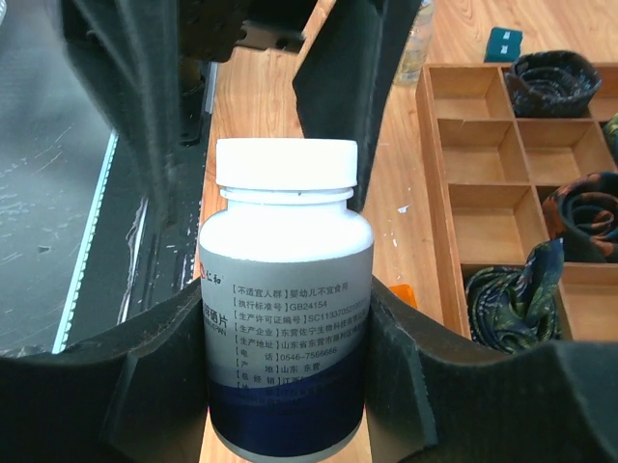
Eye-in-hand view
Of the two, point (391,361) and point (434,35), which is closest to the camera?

Between point (391,361) and point (434,35), the lens is nearest to point (391,361).

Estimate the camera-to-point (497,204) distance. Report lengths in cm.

Measured from the camera, point (497,204) is 39.5 cm away.

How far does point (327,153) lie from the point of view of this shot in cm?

The z-distance from the camera to point (327,153) is 9.0 cm.

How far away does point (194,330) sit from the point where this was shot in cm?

From the lens, point (194,330) is about 10.3 cm away.

